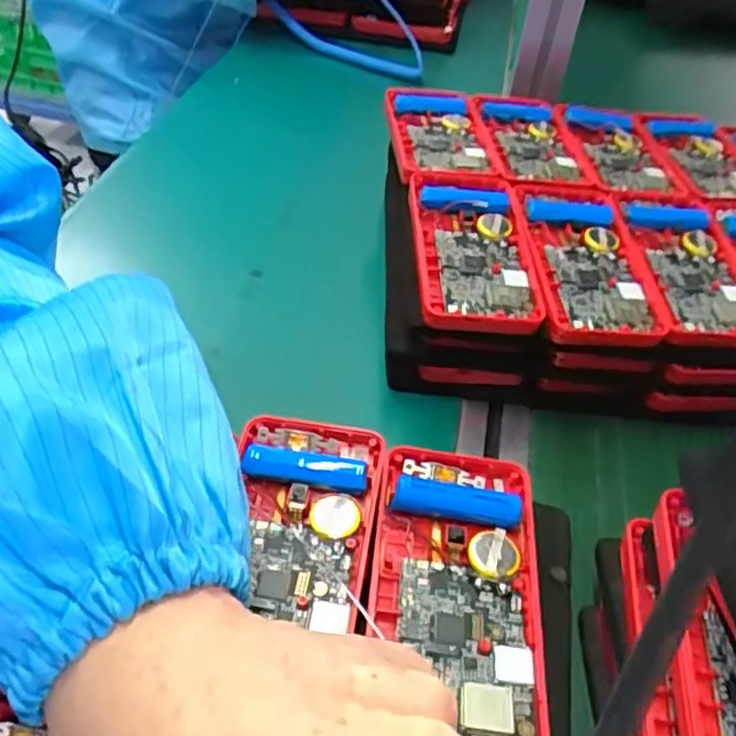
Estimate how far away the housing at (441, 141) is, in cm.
45.0
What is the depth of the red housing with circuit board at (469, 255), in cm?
37.5
